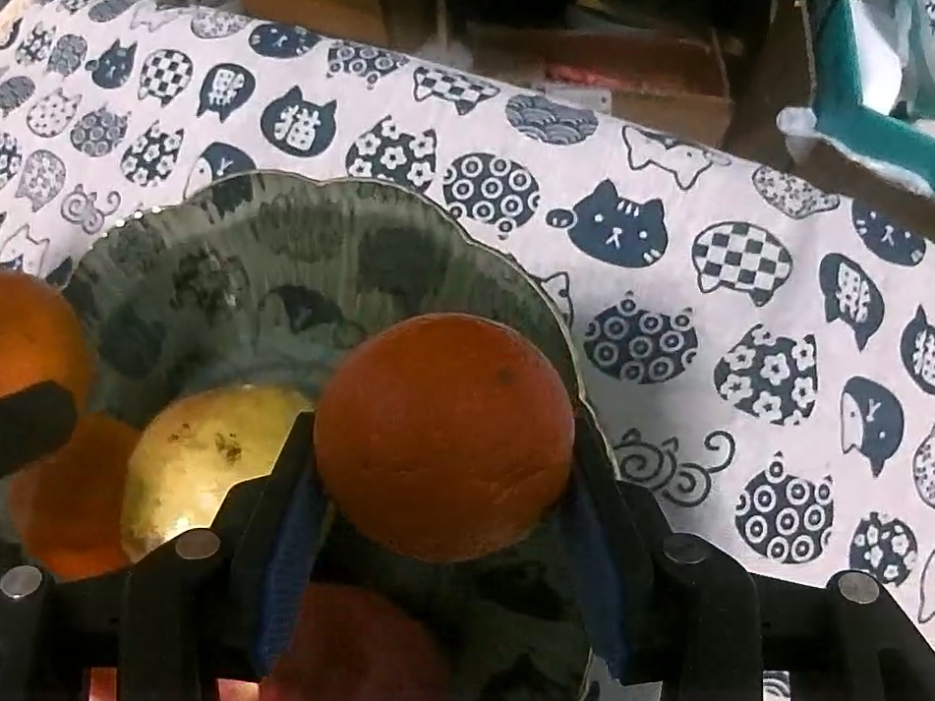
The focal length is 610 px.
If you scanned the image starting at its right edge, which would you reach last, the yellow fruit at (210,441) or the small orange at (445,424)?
the yellow fruit
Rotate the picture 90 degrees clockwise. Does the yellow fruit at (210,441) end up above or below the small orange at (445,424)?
above
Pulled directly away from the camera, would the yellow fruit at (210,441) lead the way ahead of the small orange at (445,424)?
yes
